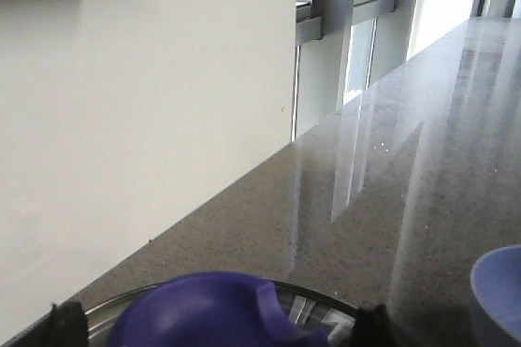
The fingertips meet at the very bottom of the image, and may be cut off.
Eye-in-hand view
Q: How far is the fingertip position from the light blue bowl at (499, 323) in centimeters?
A: 25.9 centimeters
